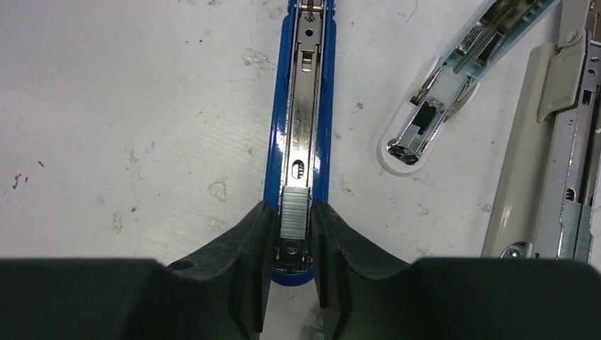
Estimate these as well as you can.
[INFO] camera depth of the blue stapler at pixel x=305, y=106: 15.4 centimetres
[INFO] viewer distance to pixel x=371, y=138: 18.0 centimetres
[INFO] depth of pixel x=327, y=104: 16.0 centimetres
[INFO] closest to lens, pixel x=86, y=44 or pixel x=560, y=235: pixel x=560, y=235
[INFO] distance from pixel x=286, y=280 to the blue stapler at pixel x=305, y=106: 8.4 centimetres
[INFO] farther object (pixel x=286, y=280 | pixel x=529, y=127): pixel x=529, y=127
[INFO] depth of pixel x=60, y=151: 17.5 centimetres
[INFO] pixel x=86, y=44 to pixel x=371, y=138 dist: 17.9 centimetres
